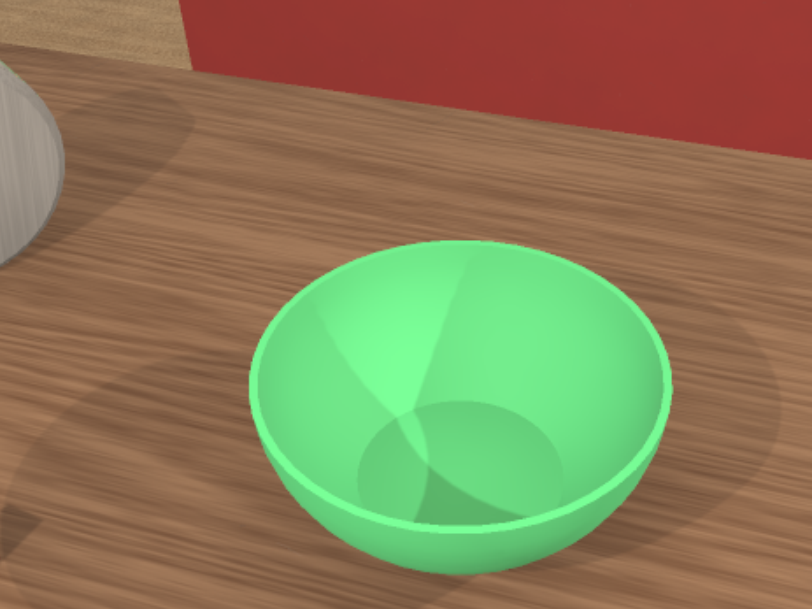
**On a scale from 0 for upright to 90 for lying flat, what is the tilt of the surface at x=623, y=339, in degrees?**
12

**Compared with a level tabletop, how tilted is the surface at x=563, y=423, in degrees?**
45

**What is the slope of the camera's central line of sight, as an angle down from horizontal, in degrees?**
40

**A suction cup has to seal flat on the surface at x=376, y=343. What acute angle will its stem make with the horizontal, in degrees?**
32

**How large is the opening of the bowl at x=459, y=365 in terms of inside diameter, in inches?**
4

